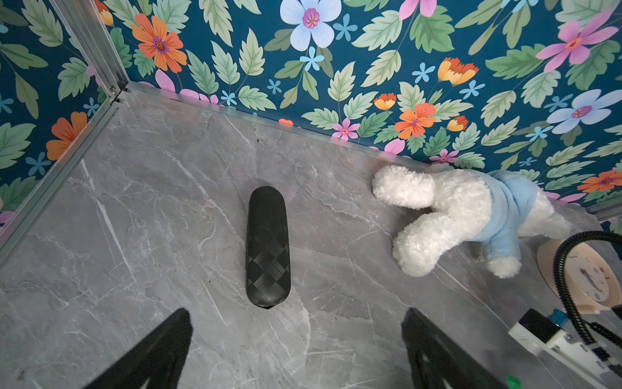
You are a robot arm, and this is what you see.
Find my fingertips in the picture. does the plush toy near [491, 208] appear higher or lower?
Higher
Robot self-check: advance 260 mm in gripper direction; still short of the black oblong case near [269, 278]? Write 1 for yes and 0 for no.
0
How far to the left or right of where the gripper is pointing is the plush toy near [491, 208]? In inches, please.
11.7 in to the right
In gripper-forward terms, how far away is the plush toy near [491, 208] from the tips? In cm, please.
22.9 cm
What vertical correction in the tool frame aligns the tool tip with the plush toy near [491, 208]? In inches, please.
3.2 in down
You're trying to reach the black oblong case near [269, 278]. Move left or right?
Left
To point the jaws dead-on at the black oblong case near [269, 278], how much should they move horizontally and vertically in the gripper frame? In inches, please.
1.6 in to the left / 5.2 in down
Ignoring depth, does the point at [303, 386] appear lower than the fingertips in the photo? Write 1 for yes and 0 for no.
1
